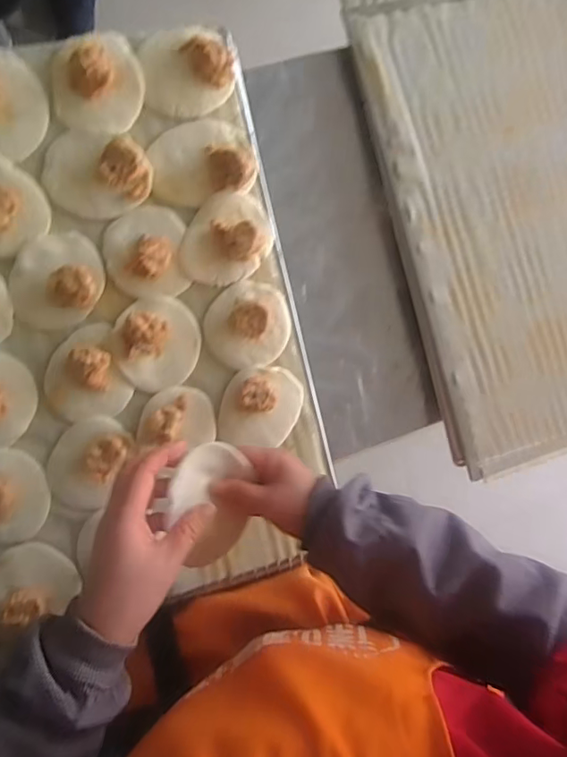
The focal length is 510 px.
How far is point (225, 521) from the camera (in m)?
0.426
